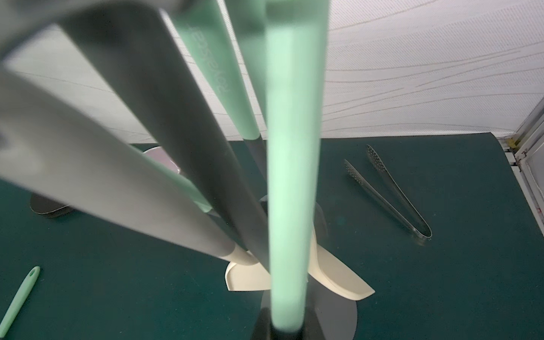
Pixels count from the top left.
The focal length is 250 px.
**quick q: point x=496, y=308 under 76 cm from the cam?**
yes

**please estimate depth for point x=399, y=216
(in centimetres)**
approximately 41.6 cm

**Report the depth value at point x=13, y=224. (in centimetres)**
approximately 57.3 cm

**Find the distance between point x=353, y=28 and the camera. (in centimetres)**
approximately 37.5 cm

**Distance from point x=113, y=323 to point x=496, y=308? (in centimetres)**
approximately 57.1 cm

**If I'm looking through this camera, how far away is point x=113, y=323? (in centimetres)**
approximately 41.6 cm

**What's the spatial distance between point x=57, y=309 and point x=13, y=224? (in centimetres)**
approximately 25.7 cm

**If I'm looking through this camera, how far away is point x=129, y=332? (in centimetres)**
approximately 40.3 cm

